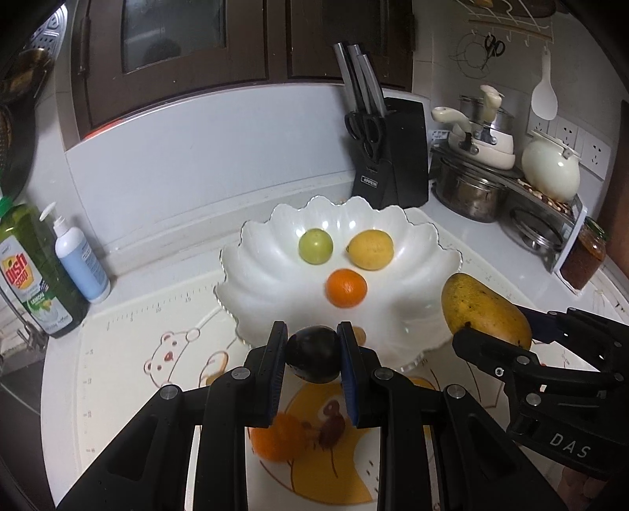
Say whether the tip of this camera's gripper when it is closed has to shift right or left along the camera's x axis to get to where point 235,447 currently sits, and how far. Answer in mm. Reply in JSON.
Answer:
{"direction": "left", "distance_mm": 20}

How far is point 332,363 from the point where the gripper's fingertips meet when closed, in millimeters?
29

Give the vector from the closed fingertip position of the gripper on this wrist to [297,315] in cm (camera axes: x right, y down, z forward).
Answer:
(-1.6, 2.3, 15.0)

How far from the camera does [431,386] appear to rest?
0.21 m

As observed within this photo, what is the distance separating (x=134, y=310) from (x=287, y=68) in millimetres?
506

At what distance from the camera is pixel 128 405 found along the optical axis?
0.18 metres

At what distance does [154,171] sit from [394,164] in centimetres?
40.2

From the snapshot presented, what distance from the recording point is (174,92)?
28.5cm

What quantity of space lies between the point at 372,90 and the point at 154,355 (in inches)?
18.44

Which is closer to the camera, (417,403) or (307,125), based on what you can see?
(417,403)

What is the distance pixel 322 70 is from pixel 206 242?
42.1 centimetres

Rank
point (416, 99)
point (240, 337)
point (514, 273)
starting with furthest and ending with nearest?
point (416, 99), point (514, 273), point (240, 337)

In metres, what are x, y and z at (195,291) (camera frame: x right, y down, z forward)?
(-0.167, 0.035, 0.320)

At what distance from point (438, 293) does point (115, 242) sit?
1.677ft

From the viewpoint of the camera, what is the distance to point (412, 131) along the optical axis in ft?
1.15

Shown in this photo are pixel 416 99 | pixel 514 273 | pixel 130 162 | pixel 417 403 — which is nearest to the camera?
pixel 417 403

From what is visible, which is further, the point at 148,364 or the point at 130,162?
the point at 130,162

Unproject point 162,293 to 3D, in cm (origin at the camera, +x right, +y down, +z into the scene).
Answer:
(-22.5, 3.9, 31.6)

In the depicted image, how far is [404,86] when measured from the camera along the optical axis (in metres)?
0.48

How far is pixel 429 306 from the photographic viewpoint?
26.4 cm

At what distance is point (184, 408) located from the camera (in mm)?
65

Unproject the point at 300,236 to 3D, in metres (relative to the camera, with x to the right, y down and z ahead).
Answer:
(-0.016, -0.045, 0.358)

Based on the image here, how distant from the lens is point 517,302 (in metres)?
0.28

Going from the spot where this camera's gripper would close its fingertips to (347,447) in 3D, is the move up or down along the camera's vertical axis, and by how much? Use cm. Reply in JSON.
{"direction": "down", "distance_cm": 12.7}

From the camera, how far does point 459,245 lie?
392 mm

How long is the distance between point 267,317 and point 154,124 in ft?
1.08
